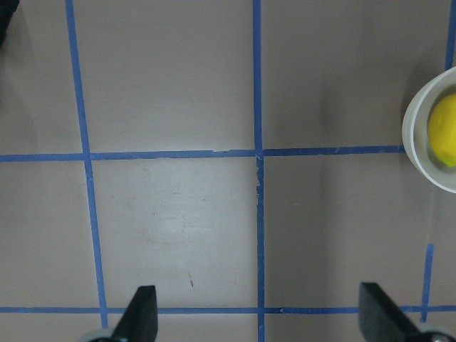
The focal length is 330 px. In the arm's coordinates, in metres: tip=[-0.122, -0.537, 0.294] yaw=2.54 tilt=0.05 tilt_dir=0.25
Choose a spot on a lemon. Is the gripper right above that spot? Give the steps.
Lemon: pixel (442, 120)
Where the gripper would land: (247, 181)
Error right in the image ≈ 0.229 m
Error up in the image ≈ 0.078 m
Image right, in the arm's axes = (cos(yaw), sin(yaw)) = (cos(2.54), sin(2.54)) = (-0.824, 0.566)
Image up, in the arm's axes = (-sin(yaw), cos(yaw)) = (-0.566, -0.824)
Move = error right * image right + error up * image up = 0.229 * (-0.824, 0.566) + 0.078 * (-0.566, -0.824) = (-0.233, 0.065) m
Target = tip + move = (-0.122, -0.537) + (-0.233, 0.065) = (-0.355, -0.472) m
Length of the move = sqrt((-0.233)^2 + 0.065^2) = 0.242 m
Lined up (within 0.02 m)? 0.242 >= 0.02, so no
